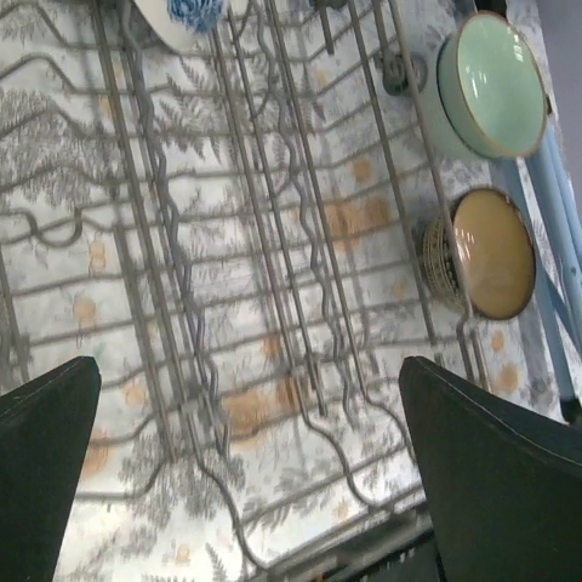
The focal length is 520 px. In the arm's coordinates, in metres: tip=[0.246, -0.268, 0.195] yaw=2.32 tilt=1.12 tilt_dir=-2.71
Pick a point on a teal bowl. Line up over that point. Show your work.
Teal bowl: at (490, 78)
Where the gripper would land: (86, 368)
Gap right in the image ~ 0.314 m
Gap up in the image ~ 0.252 m
Image right, in the arm's axes = (cos(yaw), sin(yaw)) = (cos(2.32), sin(2.32)) = (-0.681, 0.732)
Image up, in the arm's axes = (-sin(yaw), cos(yaw)) = (-0.732, -0.681)
Move = gap right * image right + gap up * image up = 0.314 * (-0.681, 0.732) + 0.252 * (-0.732, -0.681) = (-0.398, 0.058) m
Goal = tip + move = (0.246, -0.268) + (-0.398, 0.058) = (-0.152, -0.210) m
Distance to move = sqrt((-0.398)**2 + 0.058**2) = 0.402 m
Lined up to begin with (within 0.02 m)? 0.402 >= 0.02, so no
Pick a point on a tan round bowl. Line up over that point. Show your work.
Tan round bowl: at (494, 254)
Where the gripper would land: (86, 368)
Gap right in the image ~ 0.319 m
Gap up in the image ~ 0.098 m
Image right, in the arm's axes = (cos(yaw), sin(yaw)) = (cos(2.32), sin(2.32)) = (-0.681, 0.732)
Image up, in the arm's axes = (-sin(yaw), cos(yaw)) = (-0.732, -0.681)
Move = gap right * image right + gap up * image up = 0.319 * (-0.681, 0.732) + 0.098 * (-0.732, -0.681) = (-0.289, 0.167) m
Goal = tip + move = (0.246, -0.268) + (-0.289, 0.167) = (-0.043, -0.101) m
Distance to move = sqrt((-0.289)**2 + 0.167**2) = 0.334 m
Lined up to begin with (within 0.02 m)? 0.334 >= 0.02, so no
